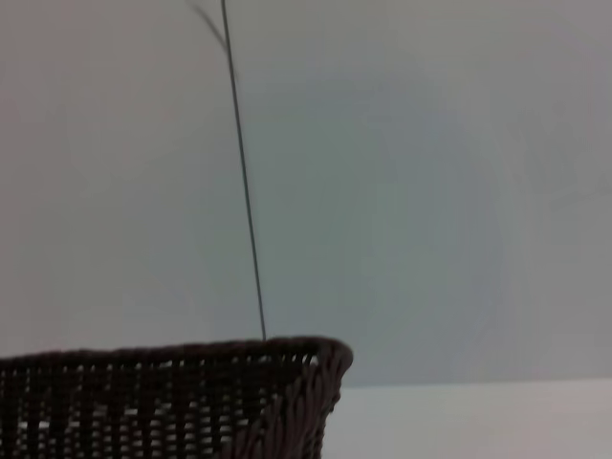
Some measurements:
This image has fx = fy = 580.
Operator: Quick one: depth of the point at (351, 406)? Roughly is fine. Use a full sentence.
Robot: From where the picture was taken, the point at (351, 406) is about 24 inches away.
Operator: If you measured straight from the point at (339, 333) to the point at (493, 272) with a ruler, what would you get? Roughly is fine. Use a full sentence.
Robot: The distance from the point at (339, 333) to the point at (493, 272) is 7 inches.
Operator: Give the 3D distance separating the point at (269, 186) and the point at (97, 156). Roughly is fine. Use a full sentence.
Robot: Taking depth into account, the point at (269, 186) and the point at (97, 156) are 8 inches apart.
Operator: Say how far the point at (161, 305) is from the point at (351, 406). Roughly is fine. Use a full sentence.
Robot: A straight line from the point at (161, 305) to the point at (351, 406) would be 9 inches long.
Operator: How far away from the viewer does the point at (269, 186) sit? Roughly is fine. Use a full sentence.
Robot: The photo places the point at (269, 186) at a depth of 24 inches.
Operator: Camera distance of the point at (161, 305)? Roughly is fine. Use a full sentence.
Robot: In camera coordinates, the point at (161, 305) has a depth of 26 inches.
